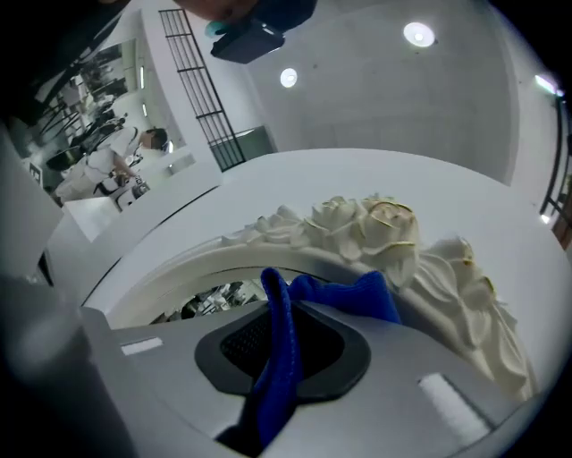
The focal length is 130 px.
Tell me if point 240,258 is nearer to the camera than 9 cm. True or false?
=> False
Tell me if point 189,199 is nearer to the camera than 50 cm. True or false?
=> False
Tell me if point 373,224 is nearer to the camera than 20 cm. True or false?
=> True
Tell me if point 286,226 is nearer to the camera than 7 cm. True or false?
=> False
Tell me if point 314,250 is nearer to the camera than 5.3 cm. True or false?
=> False
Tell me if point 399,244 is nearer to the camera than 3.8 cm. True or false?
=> False
